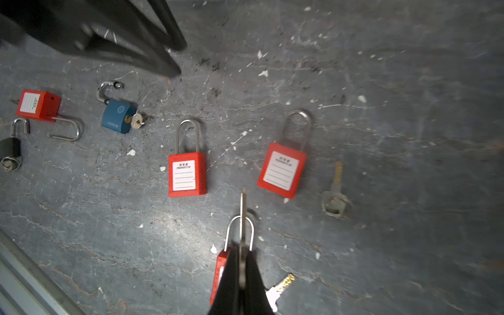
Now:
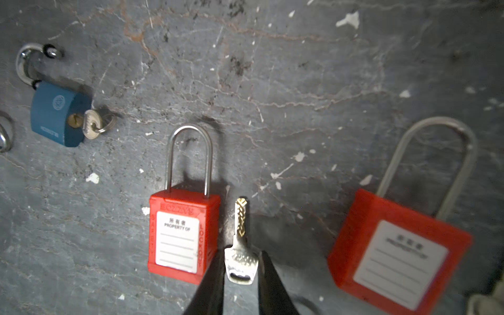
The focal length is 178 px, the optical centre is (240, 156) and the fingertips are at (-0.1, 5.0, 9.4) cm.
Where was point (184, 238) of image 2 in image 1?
[188, 172]
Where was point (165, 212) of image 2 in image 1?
[177, 161]
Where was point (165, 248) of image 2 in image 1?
[177, 181]
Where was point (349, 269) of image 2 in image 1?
[261, 175]
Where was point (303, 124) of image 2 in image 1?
[246, 117]
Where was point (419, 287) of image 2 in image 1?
[290, 179]
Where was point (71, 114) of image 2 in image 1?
[126, 116]
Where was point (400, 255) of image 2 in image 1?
[281, 166]
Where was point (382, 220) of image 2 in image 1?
[273, 151]
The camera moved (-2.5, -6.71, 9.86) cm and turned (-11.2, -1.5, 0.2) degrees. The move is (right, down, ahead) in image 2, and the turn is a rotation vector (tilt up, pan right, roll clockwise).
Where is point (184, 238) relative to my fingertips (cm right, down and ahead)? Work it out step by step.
In image 1: (188, 172)
Lens distortion: small
With the camera's turn undone = (188, 172) rotated by (11.2, 1.5, -0.2) degrees = (193, 137)
Disparity in y = 137 - 238 = -101 px
Pixels from centre = 137 - 156 = -19 px
Depth = (focal length * move down - pixels from centre * move ahead) / disparity = (178 * (-6.71) - (-19) * 9.86) / (-101) = (-1194.38 - (-187.34)) / (-101) = -1007.04 / (-101) = 10.0 cm
Right of the camera ≈ -3.1 cm
Down from the camera ≈ 4.3 cm
From the fingertips = (right, down, depth) - fingertips = (-3.1, 4.3, 10.0) - (-0.1, 5.0, 9.4) = (-3.0, -0.7, 0.6) cm
Between the fingers? maybe
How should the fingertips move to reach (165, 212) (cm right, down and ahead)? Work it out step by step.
In image 1: (177, 161)
Lens distortion: small
With the camera's turn undone = (177, 161) rotated by (11.2, 1.5, -0.2) degrees = (181, 126)
Disparity in y = 126 - 212 = -86 px
Pixels from centre = 126 - 156 = -30 px
Depth = (focal length * move down - pixels from centre * move ahead) / disparity = (178 * (-6.71) - (-30) * 9.86) / (-86) = (-1194.38 - (-295.8)) / (-86) = -898.58 / (-86) = 10.4 cm
Right of the camera ≈ -4.4 cm
Down from the camera ≈ 3.0 cm
From the fingertips = (right, down, depth) - fingertips = (-4.4, 3.0, 10.4) - (-0.1, 5.0, 9.4) = (-4.3, -2.0, 1.0) cm
Between the fingers? no
